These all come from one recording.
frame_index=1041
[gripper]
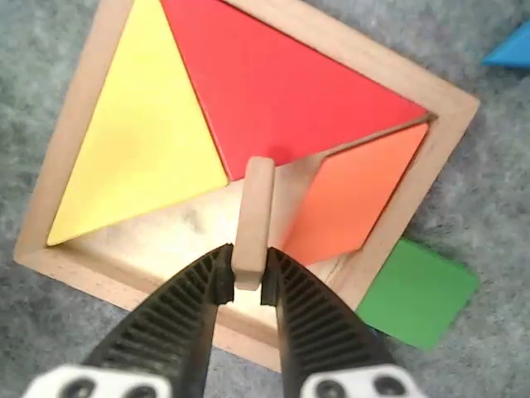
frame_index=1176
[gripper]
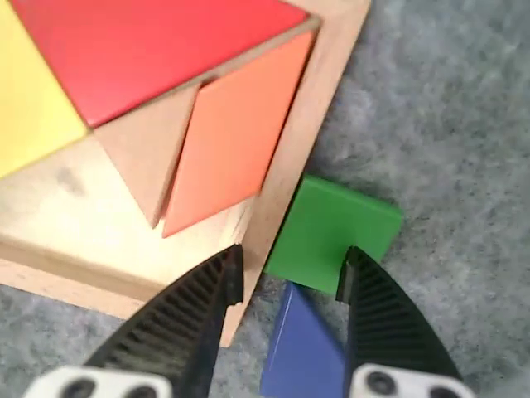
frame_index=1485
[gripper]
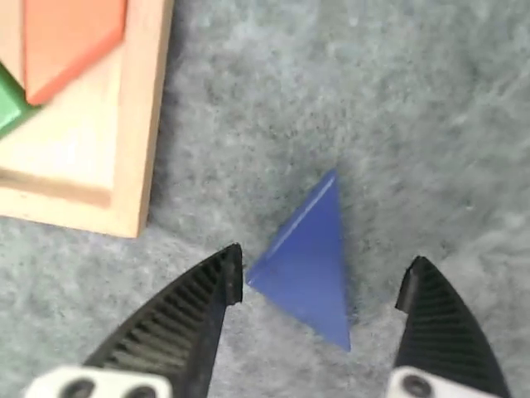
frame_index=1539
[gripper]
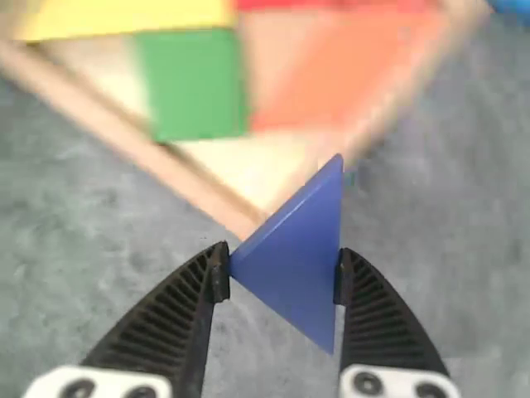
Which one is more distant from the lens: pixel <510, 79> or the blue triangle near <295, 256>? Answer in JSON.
{"result": "pixel <510, 79>"}
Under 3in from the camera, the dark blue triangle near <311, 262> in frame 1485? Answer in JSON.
{"result": false}
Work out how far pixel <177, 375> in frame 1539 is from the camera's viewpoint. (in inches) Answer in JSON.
{"result_in": 3.0}
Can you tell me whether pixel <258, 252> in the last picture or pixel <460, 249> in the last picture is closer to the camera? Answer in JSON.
{"result": "pixel <258, 252> in the last picture"}
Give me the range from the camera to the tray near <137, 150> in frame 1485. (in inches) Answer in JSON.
{"result_in": 4.4}
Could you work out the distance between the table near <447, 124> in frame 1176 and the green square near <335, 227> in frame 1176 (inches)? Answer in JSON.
{"result_in": 1.8}
